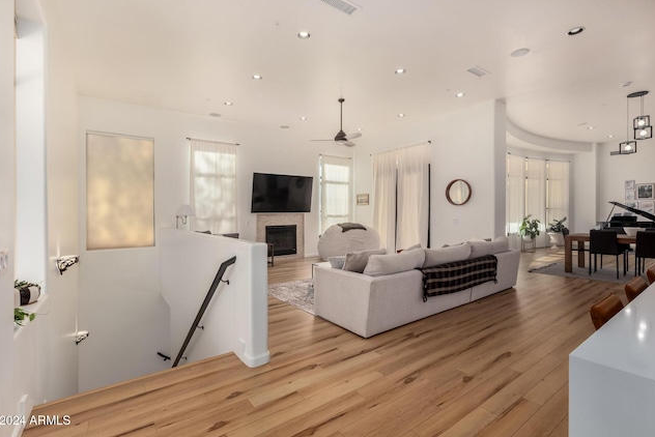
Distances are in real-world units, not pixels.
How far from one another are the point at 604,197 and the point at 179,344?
12.6m

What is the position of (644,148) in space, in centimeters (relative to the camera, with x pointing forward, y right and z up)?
(911, 909, 201)

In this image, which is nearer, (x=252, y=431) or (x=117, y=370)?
(x=252, y=431)

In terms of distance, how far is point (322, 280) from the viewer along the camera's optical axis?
148 inches

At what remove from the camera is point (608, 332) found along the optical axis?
1.02 meters

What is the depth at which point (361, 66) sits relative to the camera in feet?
14.6

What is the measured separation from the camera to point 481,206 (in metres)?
6.16

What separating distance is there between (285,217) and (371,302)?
209 inches

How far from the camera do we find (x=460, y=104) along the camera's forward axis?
6108mm

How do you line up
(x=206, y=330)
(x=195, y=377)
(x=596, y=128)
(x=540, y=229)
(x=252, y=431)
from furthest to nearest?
1. (x=540, y=229)
2. (x=596, y=128)
3. (x=206, y=330)
4. (x=195, y=377)
5. (x=252, y=431)

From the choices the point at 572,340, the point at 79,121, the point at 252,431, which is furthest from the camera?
the point at 79,121

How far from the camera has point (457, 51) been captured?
13.3 feet

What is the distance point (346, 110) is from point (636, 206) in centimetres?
937

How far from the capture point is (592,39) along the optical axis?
3731 millimetres

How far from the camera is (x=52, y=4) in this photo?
3075 mm

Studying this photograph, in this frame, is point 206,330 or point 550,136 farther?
point 550,136

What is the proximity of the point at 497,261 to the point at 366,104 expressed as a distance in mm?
3608

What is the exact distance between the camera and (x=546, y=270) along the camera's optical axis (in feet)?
21.1

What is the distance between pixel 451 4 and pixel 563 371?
3418 millimetres

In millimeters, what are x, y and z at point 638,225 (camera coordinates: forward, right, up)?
(7536, 7394, -160)

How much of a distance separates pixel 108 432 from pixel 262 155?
658 centimetres

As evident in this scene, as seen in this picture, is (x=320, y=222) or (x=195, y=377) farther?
(x=320, y=222)

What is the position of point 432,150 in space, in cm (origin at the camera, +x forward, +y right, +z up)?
(710, 235, 151)
